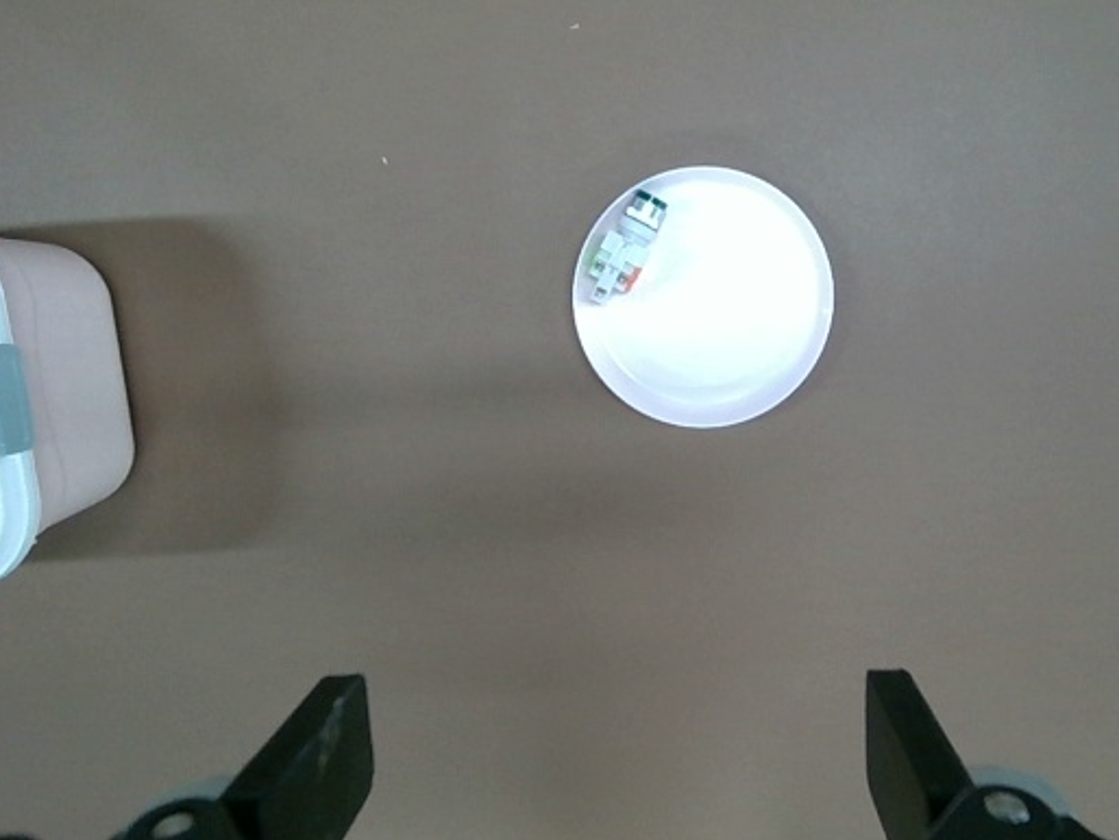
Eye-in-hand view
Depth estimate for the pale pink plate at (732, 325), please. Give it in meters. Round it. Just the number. 0.61
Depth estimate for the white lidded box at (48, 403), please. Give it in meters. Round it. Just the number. 0.54
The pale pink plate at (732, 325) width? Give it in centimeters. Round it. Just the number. 19
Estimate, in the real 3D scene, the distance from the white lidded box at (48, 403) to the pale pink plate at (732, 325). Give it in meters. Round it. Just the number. 0.46
